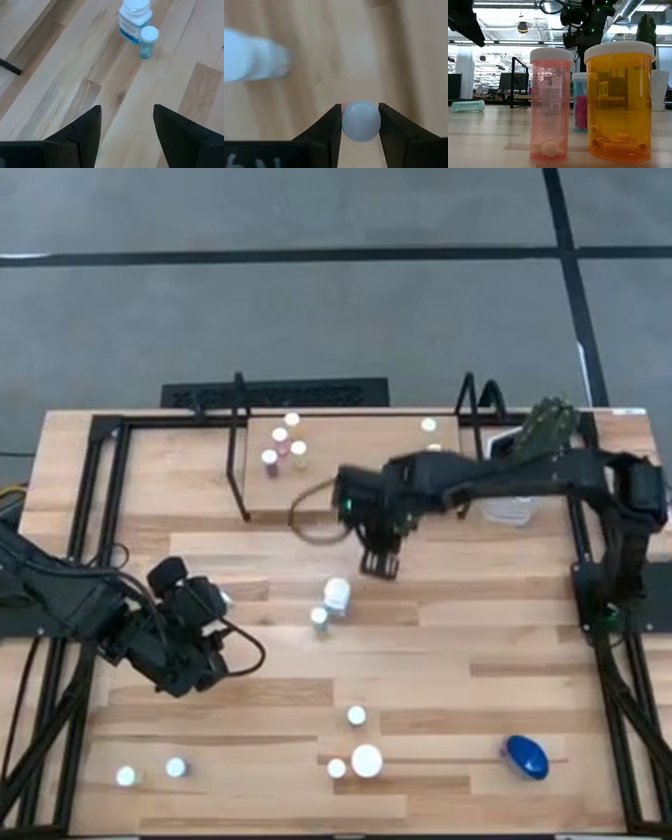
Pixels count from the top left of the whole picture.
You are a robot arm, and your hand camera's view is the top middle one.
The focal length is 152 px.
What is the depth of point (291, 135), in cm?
20.7
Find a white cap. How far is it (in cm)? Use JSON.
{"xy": [361, 121], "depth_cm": 9.2}
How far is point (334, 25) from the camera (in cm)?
19.6
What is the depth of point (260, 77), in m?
0.138
